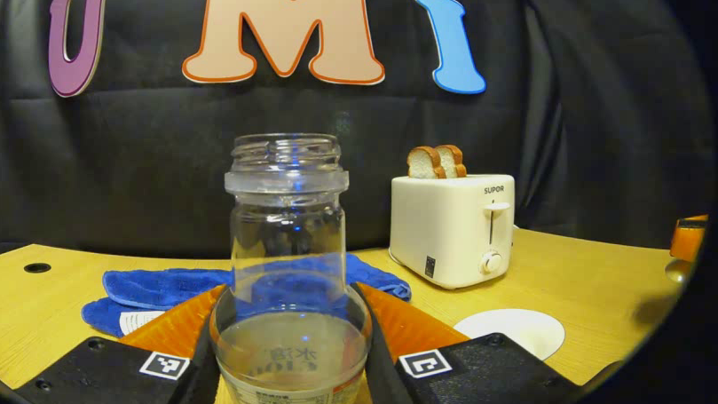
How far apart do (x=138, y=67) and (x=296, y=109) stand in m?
0.271

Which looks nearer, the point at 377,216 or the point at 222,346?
the point at 222,346

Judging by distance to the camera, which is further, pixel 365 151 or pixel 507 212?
pixel 365 151

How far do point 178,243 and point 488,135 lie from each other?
65.1cm

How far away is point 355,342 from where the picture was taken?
0.089m

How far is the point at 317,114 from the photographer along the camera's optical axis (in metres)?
0.422

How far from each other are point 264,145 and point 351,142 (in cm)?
38.7

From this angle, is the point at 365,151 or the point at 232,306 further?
the point at 365,151

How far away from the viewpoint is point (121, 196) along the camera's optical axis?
1.110ft

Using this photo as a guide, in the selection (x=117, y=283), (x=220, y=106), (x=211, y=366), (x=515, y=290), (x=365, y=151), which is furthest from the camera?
(x=365, y=151)

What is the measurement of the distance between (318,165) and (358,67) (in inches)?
16.45

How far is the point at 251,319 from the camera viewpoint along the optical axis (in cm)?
8.3

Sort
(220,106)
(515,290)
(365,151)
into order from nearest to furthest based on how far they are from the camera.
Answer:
(515,290), (220,106), (365,151)

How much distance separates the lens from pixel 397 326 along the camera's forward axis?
100 millimetres

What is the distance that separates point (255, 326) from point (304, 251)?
0.034 meters

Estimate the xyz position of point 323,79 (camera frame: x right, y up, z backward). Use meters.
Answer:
(-0.049, 0.218, -0.406)

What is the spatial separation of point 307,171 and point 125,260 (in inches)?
19.13

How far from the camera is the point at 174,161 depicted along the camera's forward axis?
1.168ft

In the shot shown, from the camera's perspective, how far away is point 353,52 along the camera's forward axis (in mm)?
418

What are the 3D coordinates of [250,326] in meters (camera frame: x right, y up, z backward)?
(-0.033, -0.049, -0.082)

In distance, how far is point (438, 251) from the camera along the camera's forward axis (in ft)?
1.125

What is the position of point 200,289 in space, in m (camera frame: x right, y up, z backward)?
(-0.174, -0.123, -0.276)

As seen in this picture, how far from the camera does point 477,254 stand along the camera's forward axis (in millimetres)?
325
